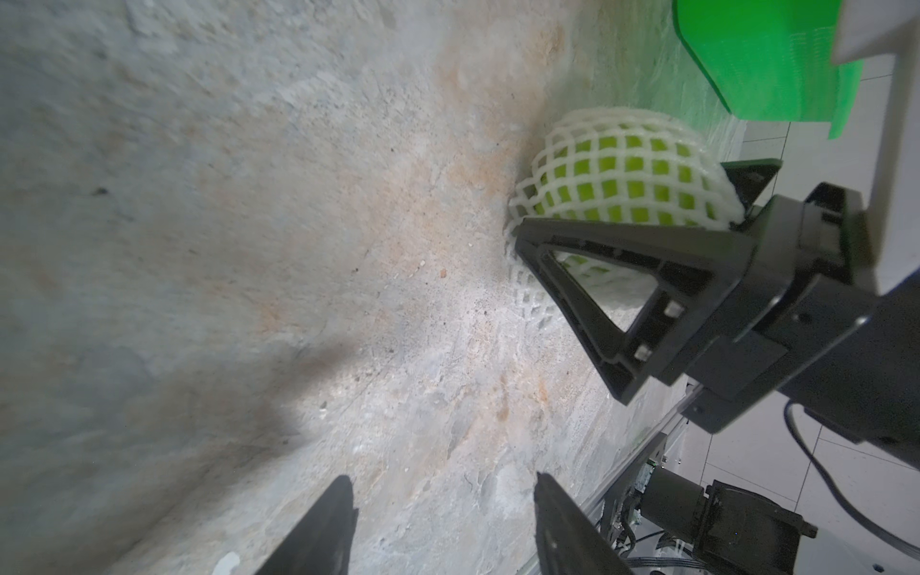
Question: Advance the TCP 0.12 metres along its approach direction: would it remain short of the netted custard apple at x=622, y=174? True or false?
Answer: False

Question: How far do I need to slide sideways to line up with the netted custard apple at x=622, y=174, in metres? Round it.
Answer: right: 0.07

